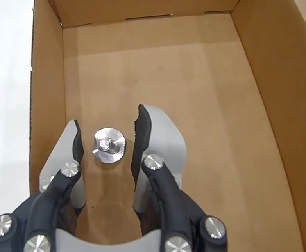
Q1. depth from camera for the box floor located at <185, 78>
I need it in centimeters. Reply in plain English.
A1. The box floor located at <185, 78> appears at a camera distance of 20.4 cm.

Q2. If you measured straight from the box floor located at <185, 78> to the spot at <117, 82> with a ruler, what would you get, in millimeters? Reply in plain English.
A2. Measured point to point, the box floor located at <185, 78> and the spot at <117, 82> are 72 mm apart.

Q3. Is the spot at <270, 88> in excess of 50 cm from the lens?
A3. no

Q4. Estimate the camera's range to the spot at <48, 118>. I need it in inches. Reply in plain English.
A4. Relative to the camera, the spot at <48, 118> sits at a depth of 5.1 in.

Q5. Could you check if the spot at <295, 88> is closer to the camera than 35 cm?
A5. yes

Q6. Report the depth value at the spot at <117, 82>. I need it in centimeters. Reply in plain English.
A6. The spot at <117, 82> lies at roughly 19.2 cm from the camera.

